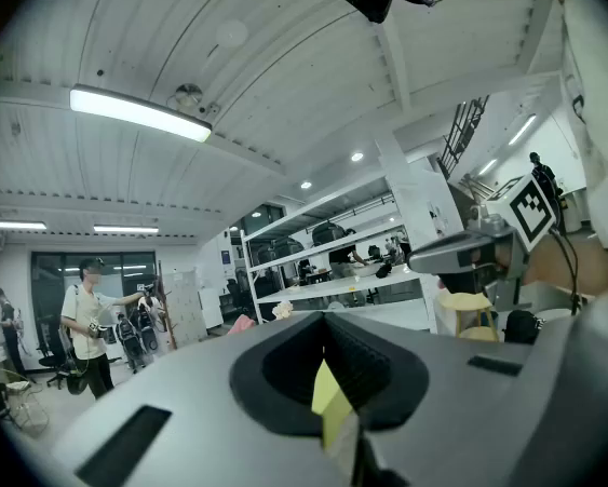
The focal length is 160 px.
If I'm looking through this camera, how far away is the spot at <366, 185> in meters? Digits only.
Answer: 1.32
Find the depth of the spot at <223, 285>. In meters, please. Digits only.
Answer: 4.90
Estimate the camera's range to the spot at <217, 105>. In meters, please. Digits only.
Answer: 1.18
In this picture, how far from the camera is the spot at <208, 187> in meters? Digits only.
Answer: 2.48
How far off is the spot at <232, 176> from whoever took this picture in meters? Digits only.
Answer: 2.40
Estimate depth: the spot at <253, 192>. In meters, please. Digits only.
Answer: 2.97
